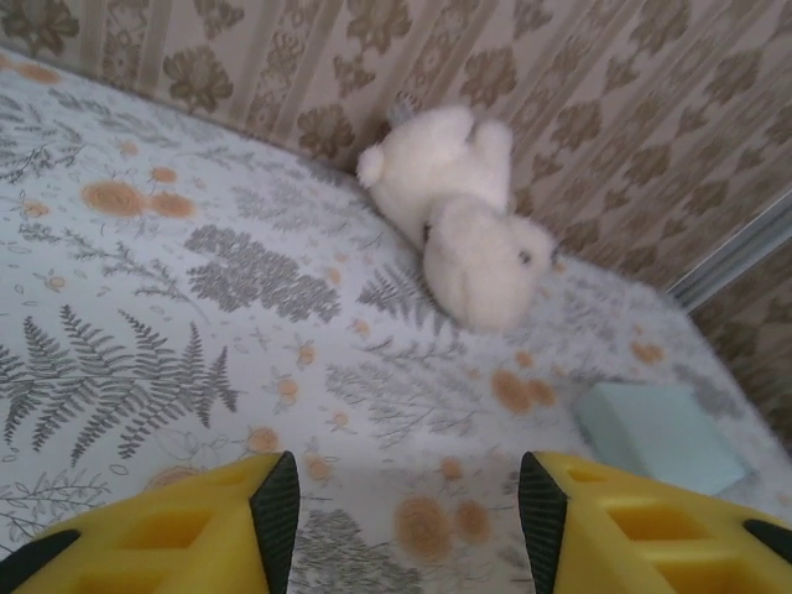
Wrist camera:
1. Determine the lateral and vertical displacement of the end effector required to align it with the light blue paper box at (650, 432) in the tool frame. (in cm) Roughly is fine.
To line the gripper up with the light blue paper box at (650, 432) in its own frame, it should move 22 centimetres to the right and 23 centimetres down.
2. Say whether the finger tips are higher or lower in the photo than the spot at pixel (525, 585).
In the photo, the finger tips appear higher than the spot at pixel (525, 585).
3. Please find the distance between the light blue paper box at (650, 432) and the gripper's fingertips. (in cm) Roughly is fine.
42 centimetres from the fingertips.
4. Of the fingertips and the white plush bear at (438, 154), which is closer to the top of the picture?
The white plush bear at (438, 154) is closer to the top edge than the fingertips.
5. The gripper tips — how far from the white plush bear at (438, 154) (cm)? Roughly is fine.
The white plush bear at (438, 154) is 41 centimetres away.
